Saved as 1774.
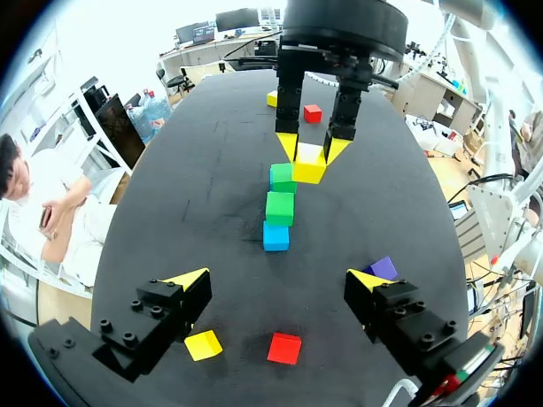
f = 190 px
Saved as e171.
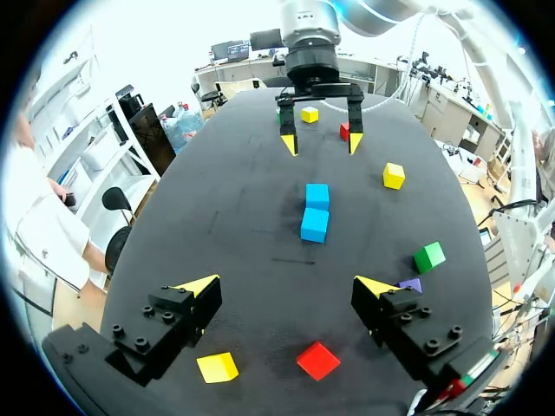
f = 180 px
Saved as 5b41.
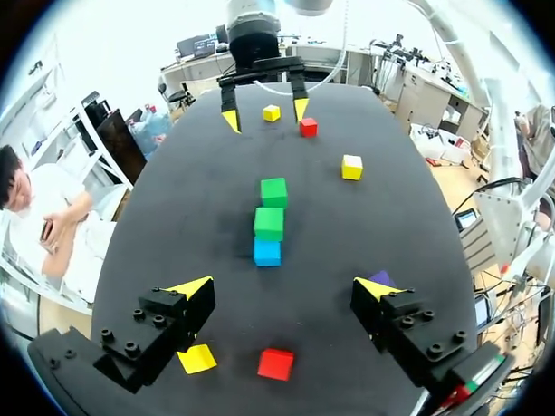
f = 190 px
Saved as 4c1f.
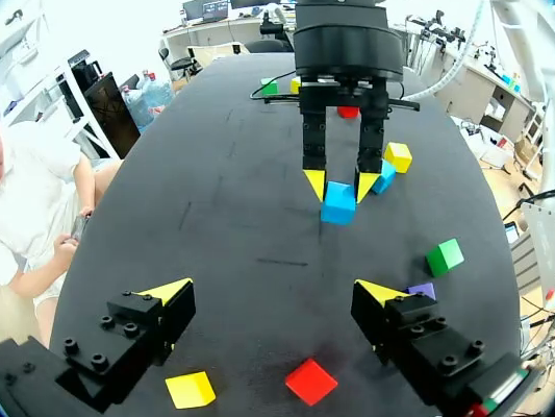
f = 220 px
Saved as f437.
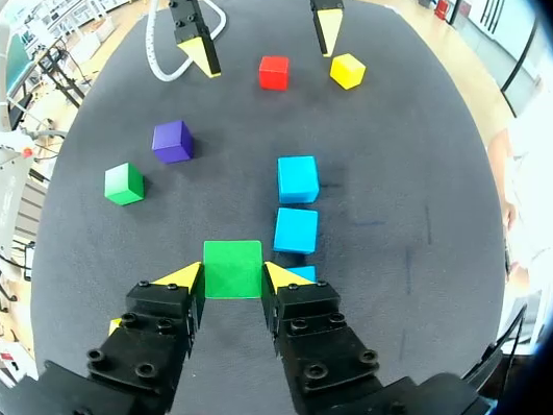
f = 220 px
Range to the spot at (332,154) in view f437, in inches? 8.2
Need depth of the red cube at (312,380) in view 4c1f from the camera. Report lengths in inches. 5.2
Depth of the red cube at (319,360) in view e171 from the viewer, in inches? 5.0
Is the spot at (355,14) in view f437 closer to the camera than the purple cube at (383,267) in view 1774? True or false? false
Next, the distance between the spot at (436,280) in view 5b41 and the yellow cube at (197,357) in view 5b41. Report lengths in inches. 13.3
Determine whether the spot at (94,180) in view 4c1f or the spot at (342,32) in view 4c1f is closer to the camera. spot at (342,32) in view 4c1f
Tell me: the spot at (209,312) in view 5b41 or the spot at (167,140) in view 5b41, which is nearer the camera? spot at (209,312) in view 5b41
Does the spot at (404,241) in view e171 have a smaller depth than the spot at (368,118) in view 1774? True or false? true
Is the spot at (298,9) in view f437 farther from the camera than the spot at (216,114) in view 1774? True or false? false
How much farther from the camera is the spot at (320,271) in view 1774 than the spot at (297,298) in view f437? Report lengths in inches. 5.7
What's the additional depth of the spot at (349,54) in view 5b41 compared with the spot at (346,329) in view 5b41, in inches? 66.1
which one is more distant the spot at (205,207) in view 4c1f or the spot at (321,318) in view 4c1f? spot at (205,207) in view 4c1f
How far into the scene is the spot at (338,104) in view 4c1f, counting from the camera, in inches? 6.2
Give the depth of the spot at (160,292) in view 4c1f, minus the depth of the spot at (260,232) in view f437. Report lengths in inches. -4.0
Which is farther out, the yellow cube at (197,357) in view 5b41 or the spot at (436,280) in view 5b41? spot at (436,280) in view 5b41
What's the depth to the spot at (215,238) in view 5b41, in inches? 10.6
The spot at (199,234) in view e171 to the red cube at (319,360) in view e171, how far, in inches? 8.9
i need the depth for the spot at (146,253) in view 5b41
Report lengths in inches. 10.1
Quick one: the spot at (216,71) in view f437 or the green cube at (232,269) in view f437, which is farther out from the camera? spot at (216,71) in view f437
